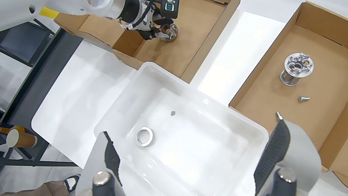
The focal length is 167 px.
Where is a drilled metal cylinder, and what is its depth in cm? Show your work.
Location: (295, 67)
Edges: (287, 57), (302, 78)
Size in pixels = √((302 - 287)² + (78 - 57)²) = 26 px
Physical size ≈ 5.4 cm
Depth = focal length · physical size / size in pixels = 167 · 5.4 / 26 = 34.7 cm
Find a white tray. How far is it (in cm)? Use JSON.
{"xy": [203, 95], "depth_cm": 33.2}
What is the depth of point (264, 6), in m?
1.08
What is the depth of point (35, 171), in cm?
109.7
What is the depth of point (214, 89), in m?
0.42
